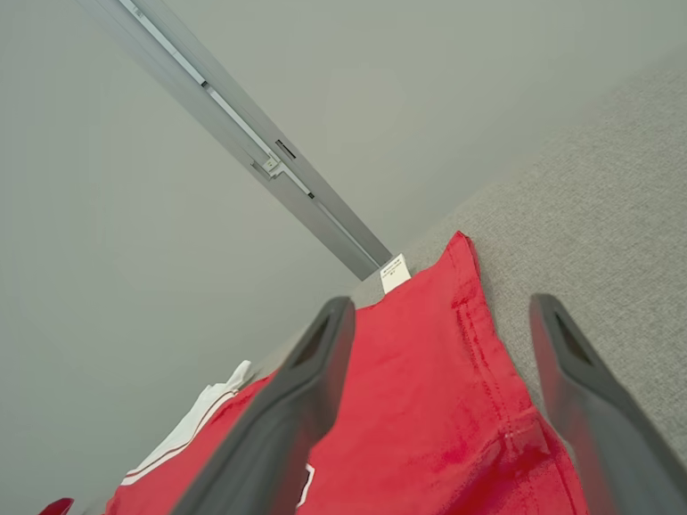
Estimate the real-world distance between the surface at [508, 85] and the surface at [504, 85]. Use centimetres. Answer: 0.5
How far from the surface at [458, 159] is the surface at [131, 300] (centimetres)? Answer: 55.1
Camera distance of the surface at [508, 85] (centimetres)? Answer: 61.0
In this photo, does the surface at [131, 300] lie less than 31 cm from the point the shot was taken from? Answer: no
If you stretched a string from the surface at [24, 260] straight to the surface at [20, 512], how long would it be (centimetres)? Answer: 57.4
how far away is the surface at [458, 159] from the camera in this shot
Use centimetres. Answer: 66.1
